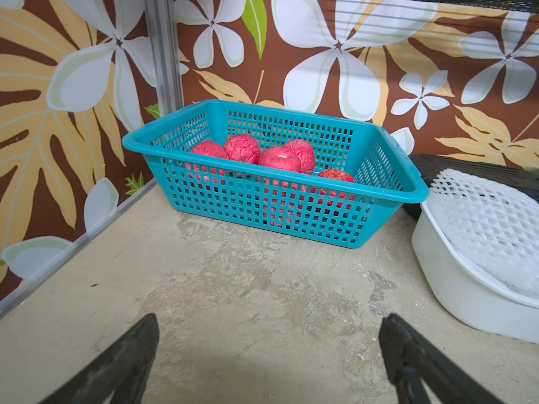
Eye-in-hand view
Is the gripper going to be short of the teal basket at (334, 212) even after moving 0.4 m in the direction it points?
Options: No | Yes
No
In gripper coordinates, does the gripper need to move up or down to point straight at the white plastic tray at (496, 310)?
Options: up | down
down
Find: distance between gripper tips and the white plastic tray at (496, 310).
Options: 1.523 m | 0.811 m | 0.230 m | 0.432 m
0.230 m
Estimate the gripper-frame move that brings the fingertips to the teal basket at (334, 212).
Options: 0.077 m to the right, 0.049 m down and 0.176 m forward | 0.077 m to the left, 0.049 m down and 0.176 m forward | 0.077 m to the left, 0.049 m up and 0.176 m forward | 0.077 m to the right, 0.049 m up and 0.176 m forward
0.077 m to the right, 0.049 m down and 0.176 m forward
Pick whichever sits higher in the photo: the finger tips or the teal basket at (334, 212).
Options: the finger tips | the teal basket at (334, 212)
the teal basket at (334, 212)
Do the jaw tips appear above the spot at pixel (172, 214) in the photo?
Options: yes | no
no
